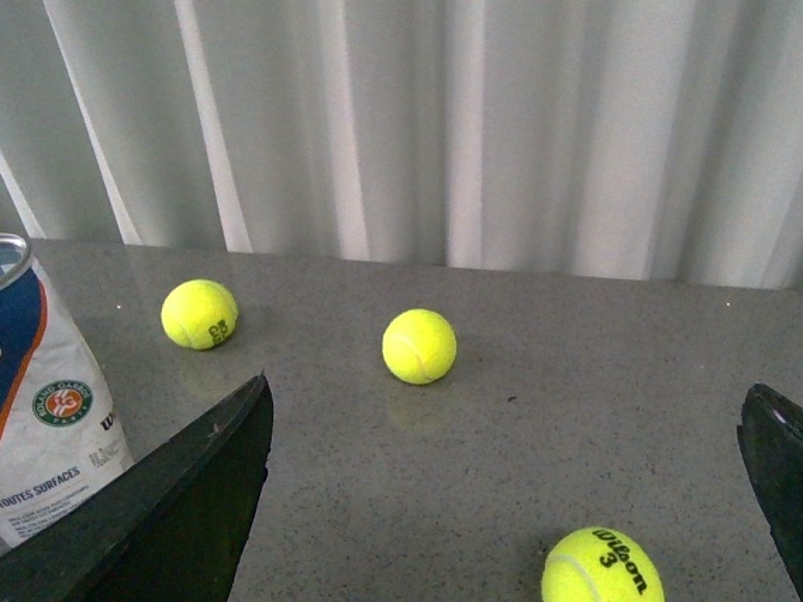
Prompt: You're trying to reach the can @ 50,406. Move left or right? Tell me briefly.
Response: Left.

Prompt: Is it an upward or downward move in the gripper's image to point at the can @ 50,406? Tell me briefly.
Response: Down, toward the can @ 50,406.

